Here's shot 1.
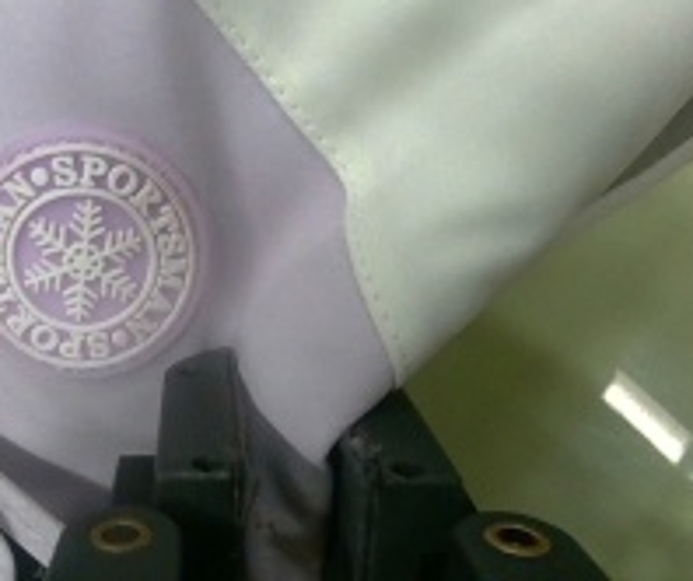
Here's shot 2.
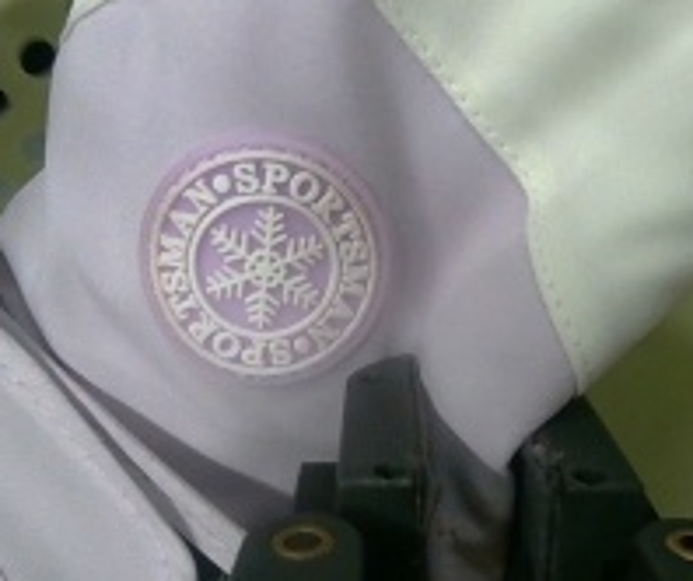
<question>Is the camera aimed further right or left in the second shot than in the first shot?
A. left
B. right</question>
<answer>A</answer>
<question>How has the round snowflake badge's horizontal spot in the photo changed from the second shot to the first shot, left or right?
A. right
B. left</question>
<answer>B</answer>
